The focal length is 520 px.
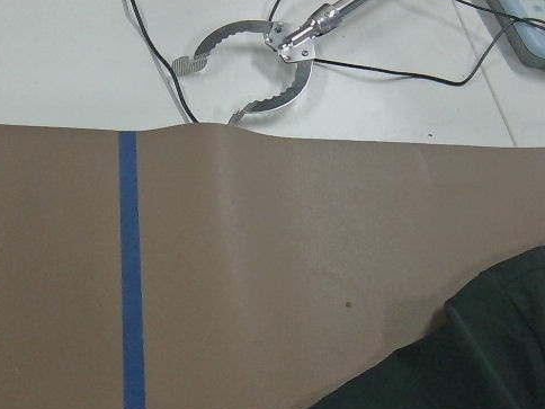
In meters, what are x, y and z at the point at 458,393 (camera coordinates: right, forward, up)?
(0.101, 0.285, -0.102)

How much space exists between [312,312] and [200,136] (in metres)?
0.125

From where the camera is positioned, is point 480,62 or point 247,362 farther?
point 480,62

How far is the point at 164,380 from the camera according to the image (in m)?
0.248

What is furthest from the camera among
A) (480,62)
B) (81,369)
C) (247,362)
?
(480,62)

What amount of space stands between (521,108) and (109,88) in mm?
444

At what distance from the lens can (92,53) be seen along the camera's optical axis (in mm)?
472

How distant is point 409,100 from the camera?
0.560m

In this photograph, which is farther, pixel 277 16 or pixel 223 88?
pixel 277 16

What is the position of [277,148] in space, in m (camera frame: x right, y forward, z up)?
(0.003, 0.340, 0.036)

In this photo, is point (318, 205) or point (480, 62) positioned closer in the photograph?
point (318, 205)

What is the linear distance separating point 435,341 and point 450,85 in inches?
14.75

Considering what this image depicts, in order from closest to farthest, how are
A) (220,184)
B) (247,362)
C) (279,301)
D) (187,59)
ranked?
(247,362) → (279,301) → (220,184) → (187,59)

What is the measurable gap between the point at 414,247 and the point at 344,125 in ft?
0.691

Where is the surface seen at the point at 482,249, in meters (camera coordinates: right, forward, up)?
(0.136, 0.348, -0.029)

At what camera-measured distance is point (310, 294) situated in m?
0.295

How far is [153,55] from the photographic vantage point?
491 millimetres

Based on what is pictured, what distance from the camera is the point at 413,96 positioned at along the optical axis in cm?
56.6

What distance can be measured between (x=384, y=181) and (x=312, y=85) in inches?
8.23

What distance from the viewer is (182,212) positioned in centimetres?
29.7

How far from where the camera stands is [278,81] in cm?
51.9

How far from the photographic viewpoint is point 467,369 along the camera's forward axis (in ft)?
0.955

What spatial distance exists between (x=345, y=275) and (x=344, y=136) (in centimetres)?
22.7
